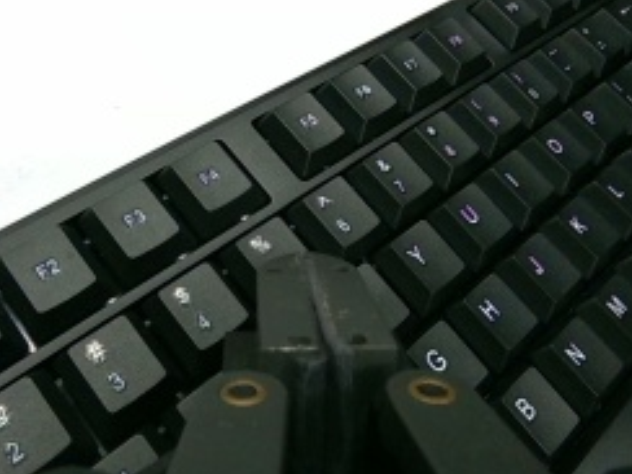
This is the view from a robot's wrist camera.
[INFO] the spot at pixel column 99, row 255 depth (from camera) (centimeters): 10.8
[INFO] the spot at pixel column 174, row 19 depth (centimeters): 16.9
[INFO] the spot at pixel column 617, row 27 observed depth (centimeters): 18.9
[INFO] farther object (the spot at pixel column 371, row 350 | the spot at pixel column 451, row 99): spot at pixel column 451, row 99
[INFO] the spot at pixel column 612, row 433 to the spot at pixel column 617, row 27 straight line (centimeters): 13.0
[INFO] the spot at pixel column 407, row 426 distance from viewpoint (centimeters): 6.4
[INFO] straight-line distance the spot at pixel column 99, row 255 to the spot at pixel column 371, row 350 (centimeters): 6.1
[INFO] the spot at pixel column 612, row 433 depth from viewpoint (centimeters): 12.1
